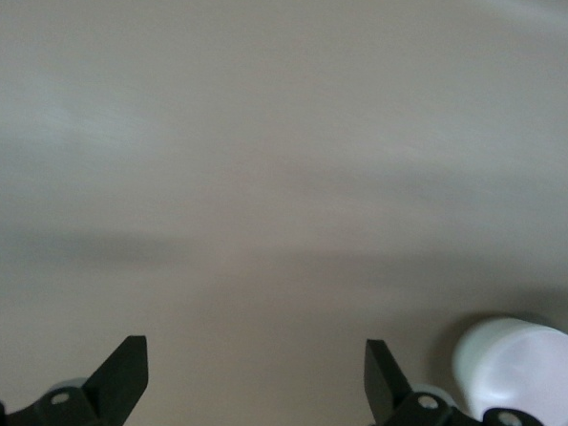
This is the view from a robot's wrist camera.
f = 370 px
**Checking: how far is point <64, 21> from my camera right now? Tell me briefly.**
Seen from the camera, point <64, 21> lies at a depth of 12 in.

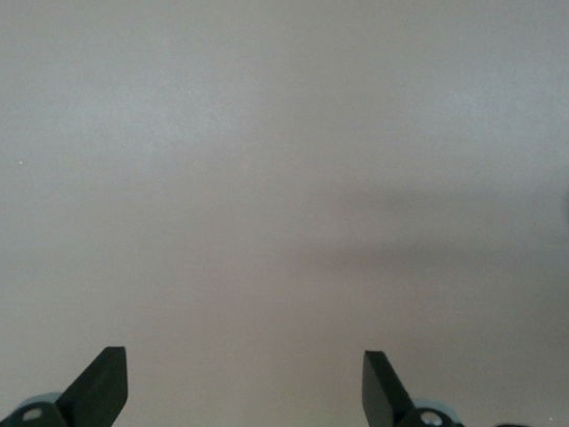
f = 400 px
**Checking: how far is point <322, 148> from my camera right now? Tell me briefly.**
Seen from the camera, point <322, 148> lies at a depth of 24 in.

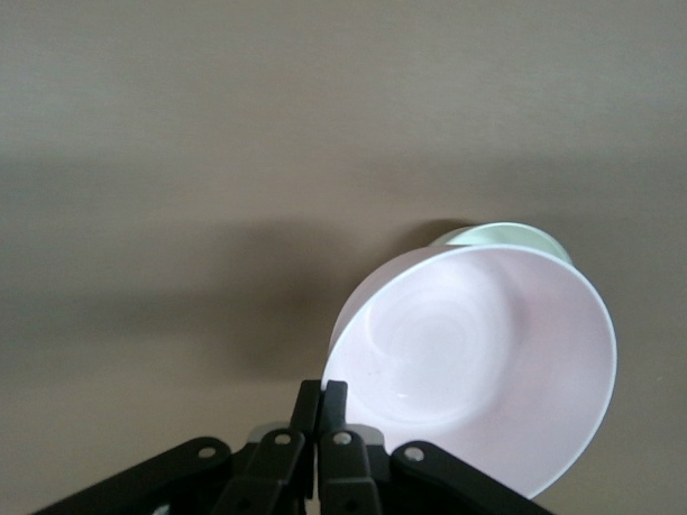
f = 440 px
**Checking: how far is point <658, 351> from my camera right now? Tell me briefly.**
Seen from the camera, point <658, 351> lies at a depth of 14 in.

